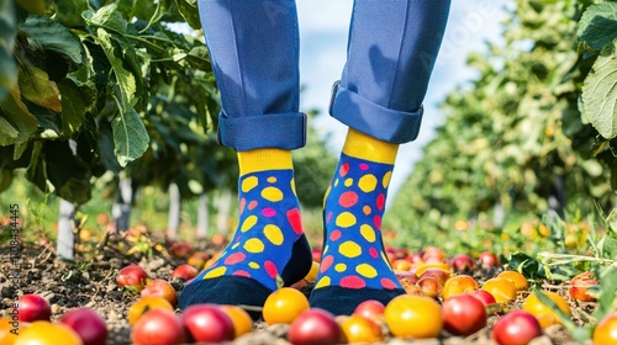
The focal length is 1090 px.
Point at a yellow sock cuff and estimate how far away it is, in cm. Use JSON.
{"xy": [369, 148], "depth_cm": 182.4}
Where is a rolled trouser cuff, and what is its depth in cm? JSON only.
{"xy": [374, 117], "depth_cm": 180.1}
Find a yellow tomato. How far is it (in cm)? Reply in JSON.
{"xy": [544, 309], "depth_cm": 158.5}
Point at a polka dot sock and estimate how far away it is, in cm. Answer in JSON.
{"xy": [356, 228], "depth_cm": 181.1}
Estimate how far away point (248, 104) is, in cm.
183.2
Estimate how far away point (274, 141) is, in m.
1.832
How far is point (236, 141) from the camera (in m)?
1.855
